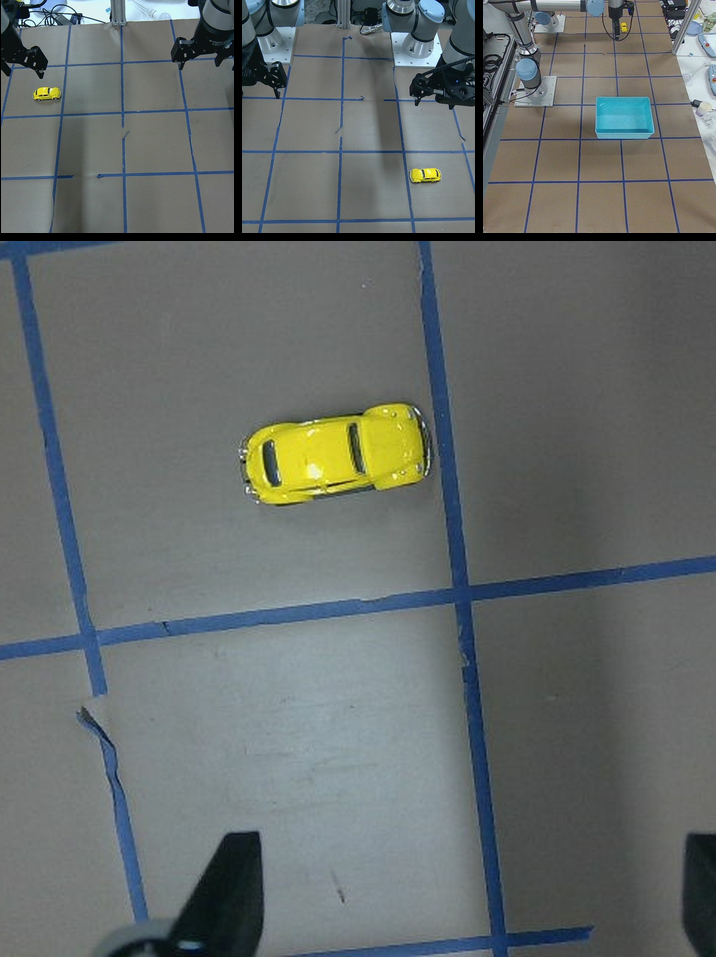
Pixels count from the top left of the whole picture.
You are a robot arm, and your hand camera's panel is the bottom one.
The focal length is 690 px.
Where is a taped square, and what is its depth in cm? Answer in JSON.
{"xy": [291, 764], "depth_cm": 45.7}
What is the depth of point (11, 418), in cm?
42.7
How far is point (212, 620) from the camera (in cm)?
44.4
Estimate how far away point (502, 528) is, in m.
0.43
